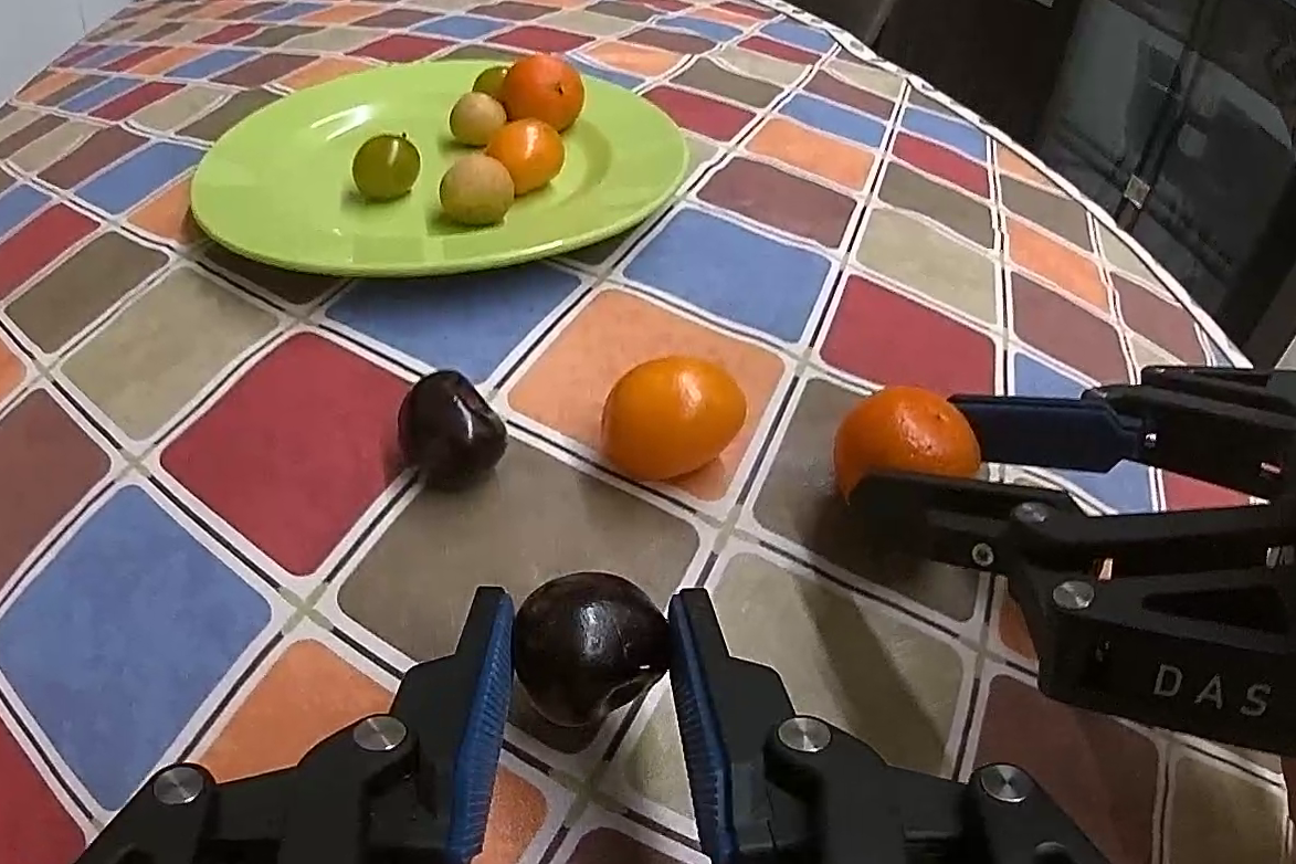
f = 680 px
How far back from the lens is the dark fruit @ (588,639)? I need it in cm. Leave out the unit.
11.1
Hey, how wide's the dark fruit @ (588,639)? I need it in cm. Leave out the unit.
2.8
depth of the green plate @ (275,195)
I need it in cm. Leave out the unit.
25.5
